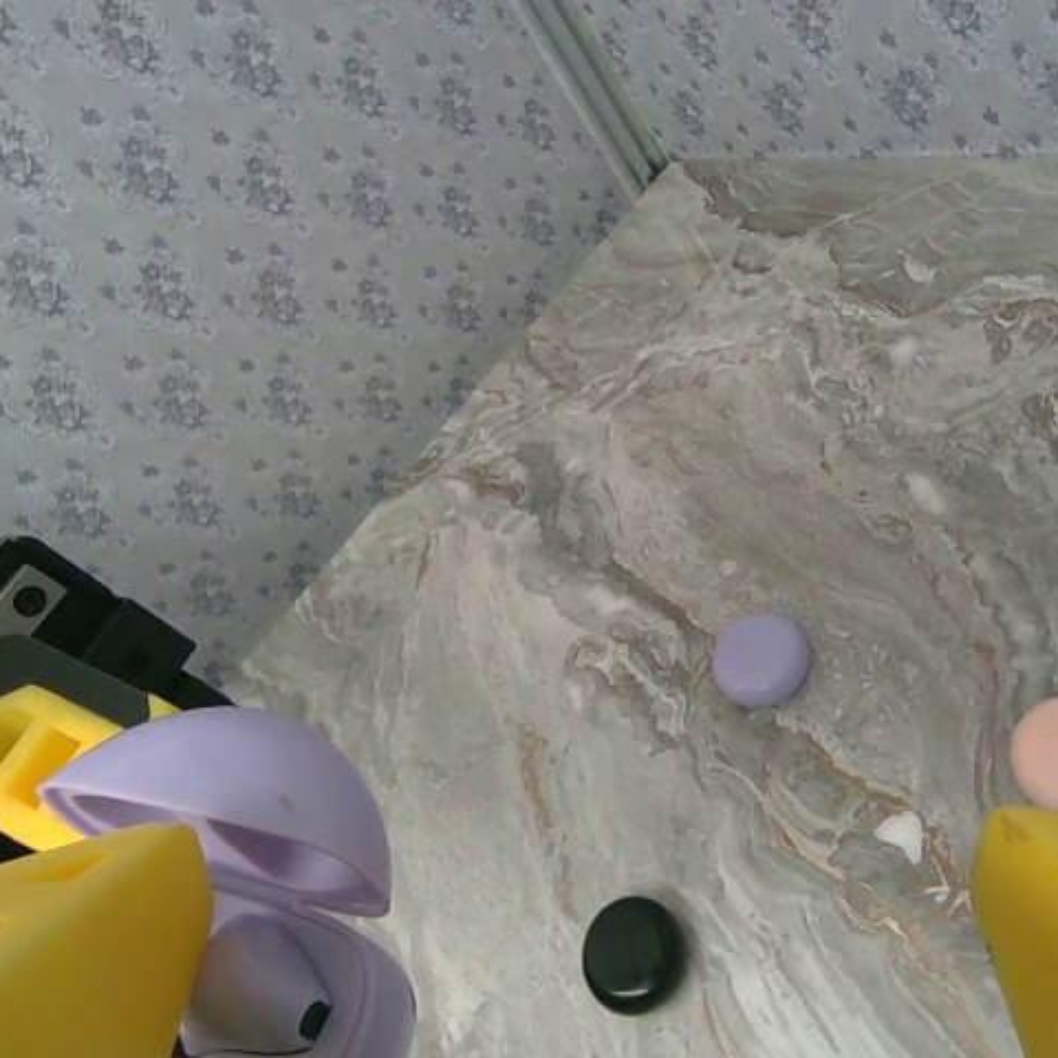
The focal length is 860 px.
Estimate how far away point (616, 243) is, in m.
0.791
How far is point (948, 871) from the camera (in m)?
0.345
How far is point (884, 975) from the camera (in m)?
0.335
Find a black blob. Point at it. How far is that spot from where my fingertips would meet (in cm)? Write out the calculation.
Where the fingertips would meet: at (590, 855), depth ≈ 9.3 cm
Black blob: at (633, 948), depth ≈ 38.0 cm
Forward = object depth - fingertip depth = 38.0 - 9.3 = 28.7 cm
Right of the fingertips ≈ 2.3 cm
Down from the fingertips ≈ 15.1 cm
Distance = sqrt(forward^2 + right^2 + down^2) = sqrt(28.7^2 + 2.3^2 + 15.1^2) = 32.5 cm
